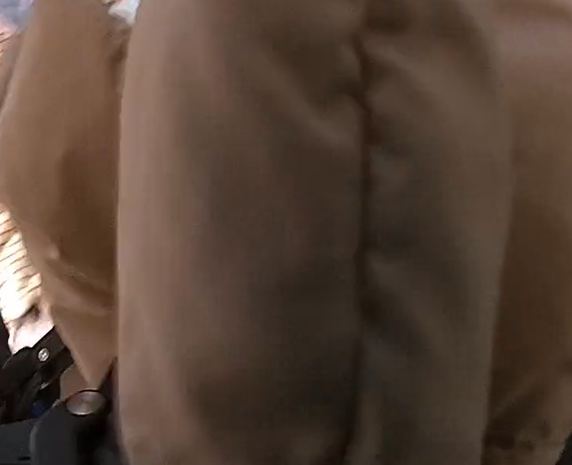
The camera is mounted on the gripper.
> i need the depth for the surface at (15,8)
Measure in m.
1.032
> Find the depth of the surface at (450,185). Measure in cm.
4.9
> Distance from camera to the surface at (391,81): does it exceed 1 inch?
yes
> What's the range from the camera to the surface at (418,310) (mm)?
50
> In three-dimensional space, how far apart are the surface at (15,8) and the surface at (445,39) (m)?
1.380
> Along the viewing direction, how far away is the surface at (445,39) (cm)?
4.8
